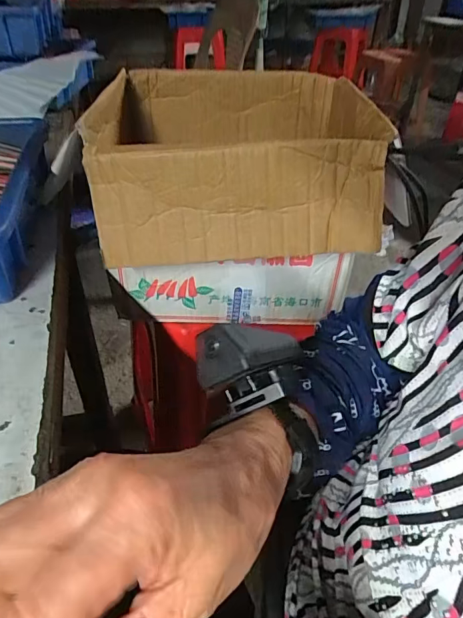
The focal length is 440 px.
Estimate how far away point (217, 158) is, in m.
0.471
